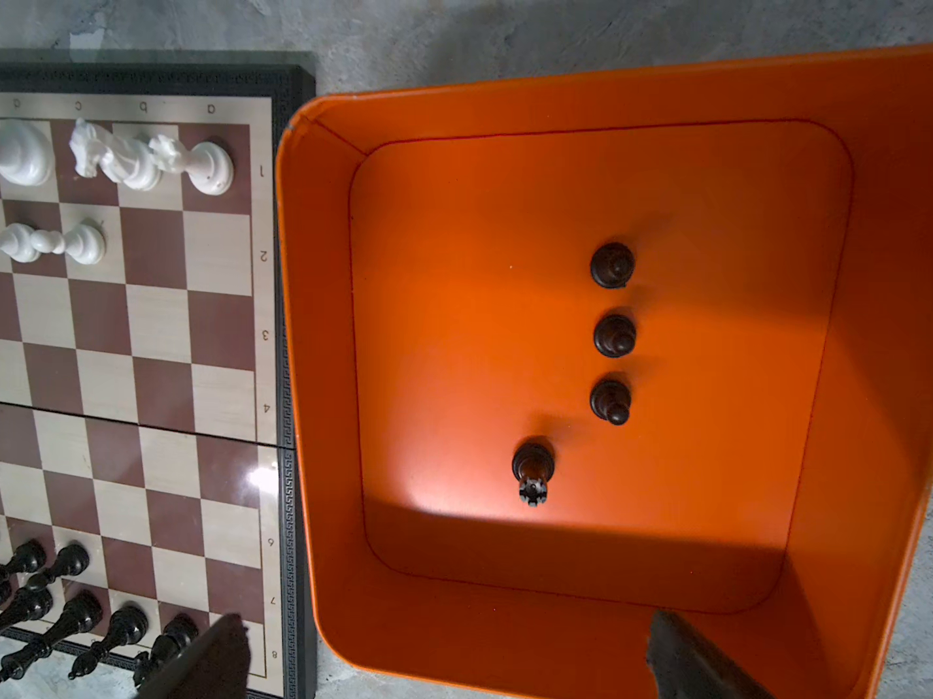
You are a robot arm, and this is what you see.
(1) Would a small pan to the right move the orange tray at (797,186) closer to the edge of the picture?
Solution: no
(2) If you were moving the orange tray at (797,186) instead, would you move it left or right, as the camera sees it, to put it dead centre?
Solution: left
